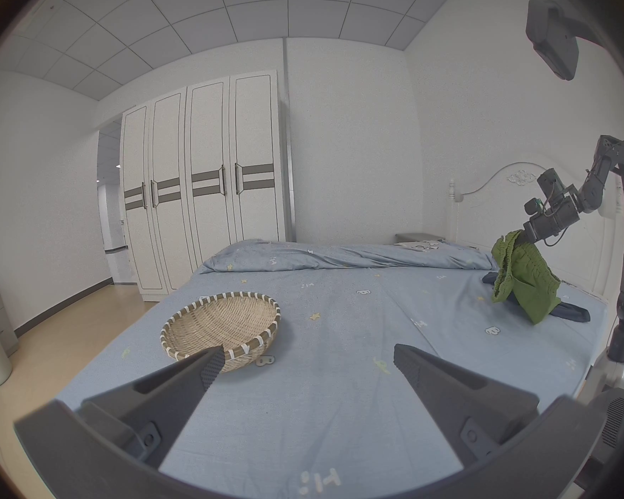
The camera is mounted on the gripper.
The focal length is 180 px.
Question: Is the distance from the camera to the point at (169, 243) smaller than the distance from the camera to the point at (301, 185)? (Y/N)
Answer: Y

Question: How far does the camera sit from the point at (277, 194), in m? Number only.
Answer: 1.4

Question: Range to the point at (144, 328), in m? Number only.
Answer: 0.4

Question: What's the camera depth reading for the point at (297, 239), in m? Number only.
Answer: 2.0

Question: If I'm looking through this camera, how far away is the point at (289, 206), in m? Number only.
Answer: 1.9

Question: I need to know: is the point at (337, 400) over 0.2 metres from the camera? (Y/N)
Answer: Y

